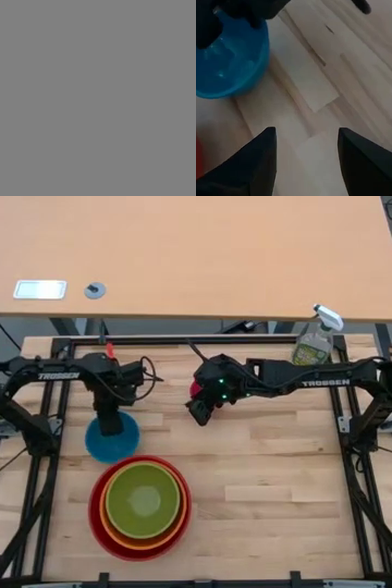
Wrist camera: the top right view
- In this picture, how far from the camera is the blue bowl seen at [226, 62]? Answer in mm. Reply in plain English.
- The blue bowl seen at [226, 62] sits 361 millimetres from the camera.
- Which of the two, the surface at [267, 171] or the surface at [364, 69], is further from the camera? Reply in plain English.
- Of the surface at [267, 171] and the surface at [364, 69], the more remote from the camera is the surface at [364, 69].
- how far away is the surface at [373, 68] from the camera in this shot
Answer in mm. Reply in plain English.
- The depth at the surface at [373, 68] is 297 millimetres.
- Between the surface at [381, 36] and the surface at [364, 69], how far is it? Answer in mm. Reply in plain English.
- The surface at [364, 69] and the surface at [381, 36] are 54 millimetres apart.
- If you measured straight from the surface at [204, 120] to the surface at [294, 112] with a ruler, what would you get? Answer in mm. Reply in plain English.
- The distance separating the surface at [204, 120] and the surface at [294, 112] is roughly 162 millimetres.
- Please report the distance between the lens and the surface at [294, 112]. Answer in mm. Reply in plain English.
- The estimated depth of the surface at [294, 112] from the camera is 315 millimetres.
